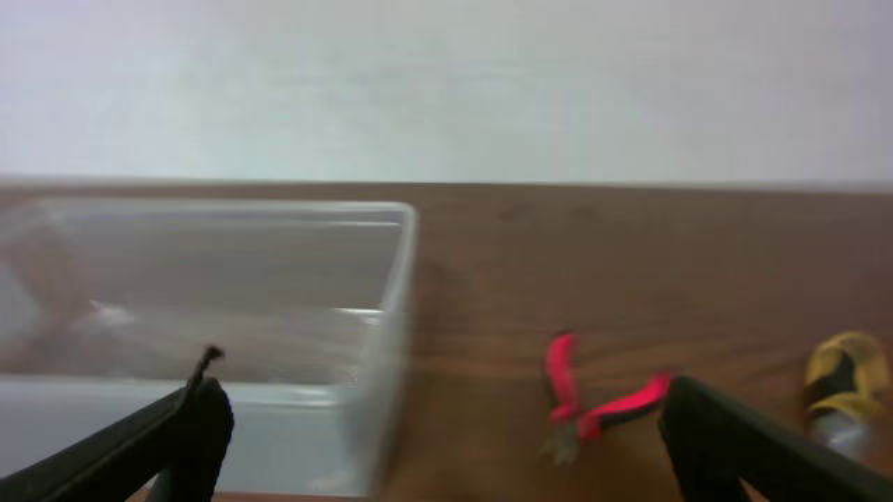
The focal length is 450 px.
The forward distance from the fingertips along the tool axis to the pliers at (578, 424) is 5.7 inches.
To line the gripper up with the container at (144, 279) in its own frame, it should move 10.1 inches left and 4.4 inches down.
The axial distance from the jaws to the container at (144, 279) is 10.4 inches.
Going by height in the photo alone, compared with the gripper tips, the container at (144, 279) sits higher.
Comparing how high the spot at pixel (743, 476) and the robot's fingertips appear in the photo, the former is lower.
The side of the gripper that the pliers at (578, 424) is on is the right.
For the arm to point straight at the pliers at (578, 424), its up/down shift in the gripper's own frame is 5.9 inches down.
